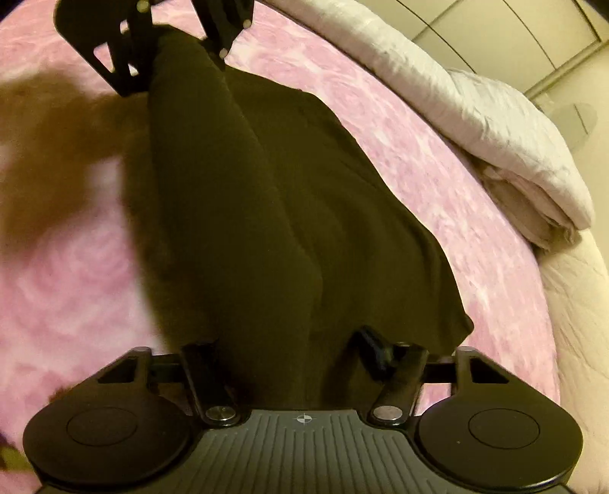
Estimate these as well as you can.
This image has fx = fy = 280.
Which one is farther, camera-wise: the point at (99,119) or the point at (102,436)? The point at (99,119)
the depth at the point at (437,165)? 447 millimetres
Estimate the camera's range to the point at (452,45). 1193 millimetres
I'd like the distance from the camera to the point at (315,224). 184 millimetres
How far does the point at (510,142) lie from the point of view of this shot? 521 millimetres
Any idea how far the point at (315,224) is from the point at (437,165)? 379 millimetres
